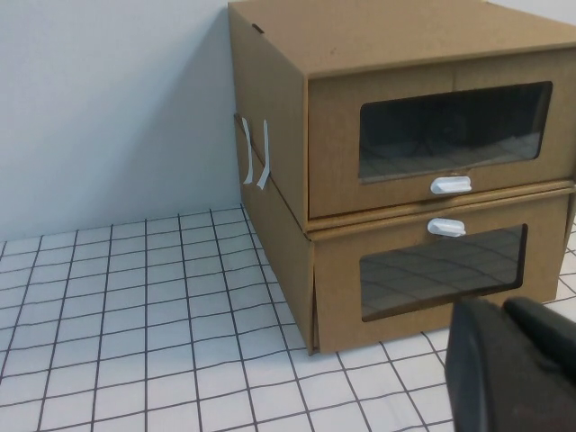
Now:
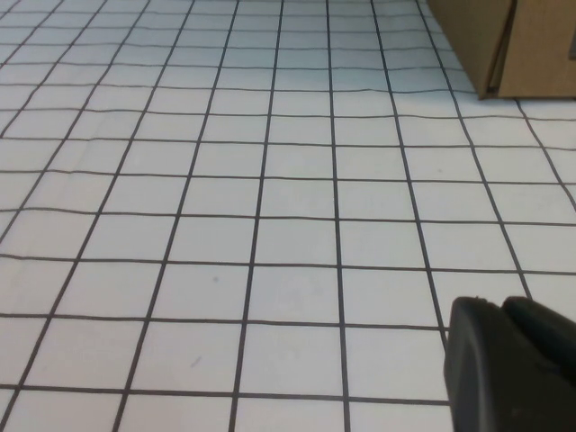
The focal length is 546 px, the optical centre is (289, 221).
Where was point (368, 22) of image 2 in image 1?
[219, 281]
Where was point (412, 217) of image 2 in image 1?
out of view
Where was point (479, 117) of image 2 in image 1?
[310, 376]
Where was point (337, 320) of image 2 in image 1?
out of view
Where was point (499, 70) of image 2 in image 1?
[317, 337]
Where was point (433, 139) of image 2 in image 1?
[278, 409]
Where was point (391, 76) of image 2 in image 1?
[242, 342]
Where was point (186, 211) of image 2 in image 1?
out of view
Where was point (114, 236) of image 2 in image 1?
out of view
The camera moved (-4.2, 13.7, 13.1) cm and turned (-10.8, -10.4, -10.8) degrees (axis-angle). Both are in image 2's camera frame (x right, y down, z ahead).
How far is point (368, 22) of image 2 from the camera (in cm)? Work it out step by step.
Same point in image 1: (219, 281)
Lens distortion: small
With the camera's turn undone = (219, 281) rotated by (10.8, 10.4, 10.8) degrees = (318, 173)
Shift in y = 173 - 22 = 151 px
Pixels from centre = 173 - 221 = -48 px
Depth = (focal length * move down - pixels from centre * move ahead) / shift = (546 * 13.7 - (-48) * 13.1) / 151 = (7480.2 - (-628.8)) / 151 = 8109 / 151 = 53.7 cm
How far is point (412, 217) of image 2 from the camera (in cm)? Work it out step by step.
Same point in image 1: out of view, so can't triangulate
Depth: about 32.7 cm
